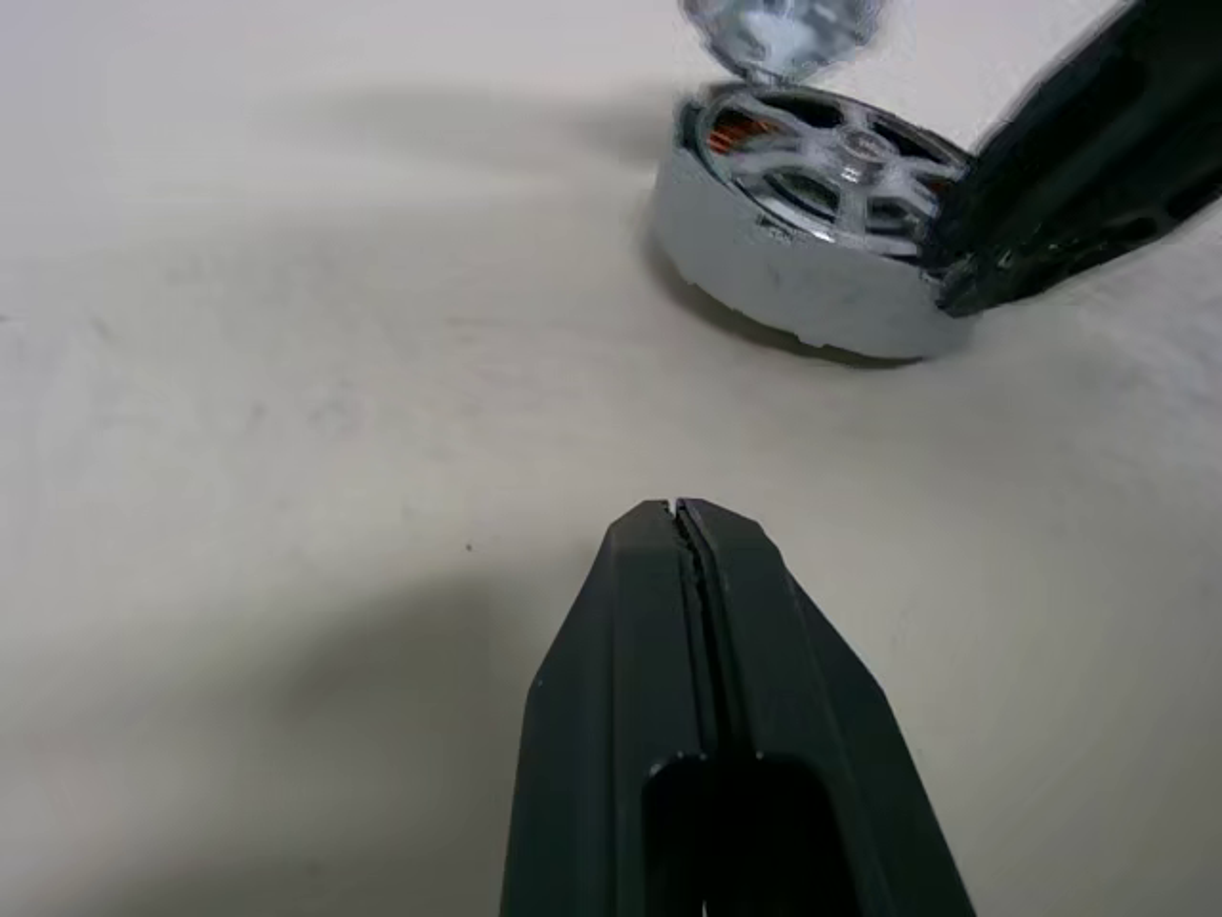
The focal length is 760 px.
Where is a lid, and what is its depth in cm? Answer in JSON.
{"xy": [1104, 161], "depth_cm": 13.4}
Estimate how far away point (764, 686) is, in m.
0.06
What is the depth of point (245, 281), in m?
0.18
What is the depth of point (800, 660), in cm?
6.4
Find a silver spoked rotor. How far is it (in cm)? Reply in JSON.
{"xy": [842, 170], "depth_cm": 18.1}
